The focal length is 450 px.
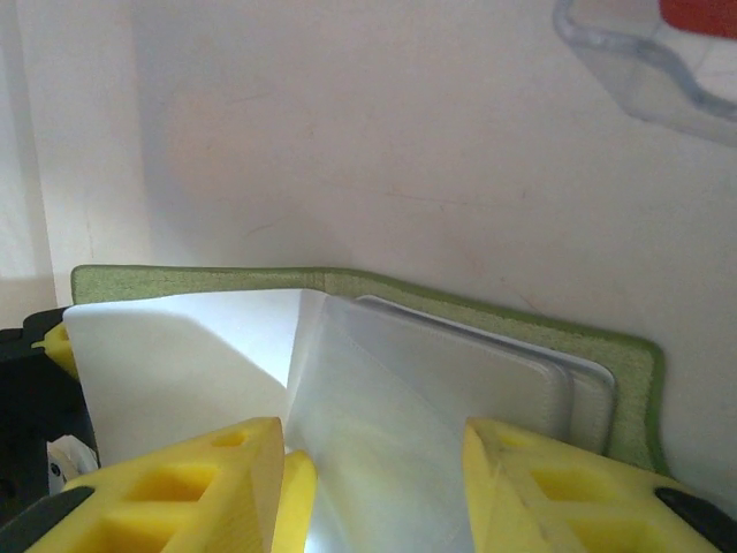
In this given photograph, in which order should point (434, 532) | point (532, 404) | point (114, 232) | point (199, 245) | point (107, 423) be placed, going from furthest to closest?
1. point (114, 232)
2. point (199, 245)
3. point (107, 423)
4. point (434, 532)
5. point (532, 404)

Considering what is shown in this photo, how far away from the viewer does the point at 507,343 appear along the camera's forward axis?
9.8 centimetres

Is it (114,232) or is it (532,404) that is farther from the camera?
(114,232)

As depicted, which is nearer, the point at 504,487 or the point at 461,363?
the point at 504,487

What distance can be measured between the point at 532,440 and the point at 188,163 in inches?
7.30

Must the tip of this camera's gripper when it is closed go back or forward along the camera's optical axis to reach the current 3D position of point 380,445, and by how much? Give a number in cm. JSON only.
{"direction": "forward", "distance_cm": 3.6}

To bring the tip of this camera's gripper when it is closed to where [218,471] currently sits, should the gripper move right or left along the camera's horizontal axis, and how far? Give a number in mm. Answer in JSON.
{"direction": "left", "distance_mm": 24}

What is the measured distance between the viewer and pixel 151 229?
0.254 meters

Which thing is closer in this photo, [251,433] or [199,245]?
[251,433]

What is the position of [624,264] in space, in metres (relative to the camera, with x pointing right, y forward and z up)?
(0.045, 0.079, 0.002)

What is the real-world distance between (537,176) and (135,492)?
0.285 ft

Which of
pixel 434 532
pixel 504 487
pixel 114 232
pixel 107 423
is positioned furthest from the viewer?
pixel 114 232

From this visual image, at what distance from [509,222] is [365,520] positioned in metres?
0.097

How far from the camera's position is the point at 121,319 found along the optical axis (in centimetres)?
14.7

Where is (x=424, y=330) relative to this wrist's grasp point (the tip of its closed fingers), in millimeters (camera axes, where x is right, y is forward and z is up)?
(13, 19, 20)

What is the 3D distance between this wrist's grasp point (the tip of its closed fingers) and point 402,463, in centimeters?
3.7

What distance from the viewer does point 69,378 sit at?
16.3 cm

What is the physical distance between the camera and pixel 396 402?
12.4 cm

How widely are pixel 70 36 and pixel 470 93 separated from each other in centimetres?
35.4

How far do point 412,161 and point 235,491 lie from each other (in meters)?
0.080

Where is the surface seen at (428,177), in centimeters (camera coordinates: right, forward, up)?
(1.5, 10.7, 2.3)

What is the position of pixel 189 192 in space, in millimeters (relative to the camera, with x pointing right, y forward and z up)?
(-82, 208, 39)

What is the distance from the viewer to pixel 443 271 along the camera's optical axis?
0.356ft

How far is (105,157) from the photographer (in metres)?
0.303

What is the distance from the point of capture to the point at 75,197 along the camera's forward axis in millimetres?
386

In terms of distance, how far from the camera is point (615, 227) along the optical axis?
0.259 ft

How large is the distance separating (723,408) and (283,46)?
0.468 ft
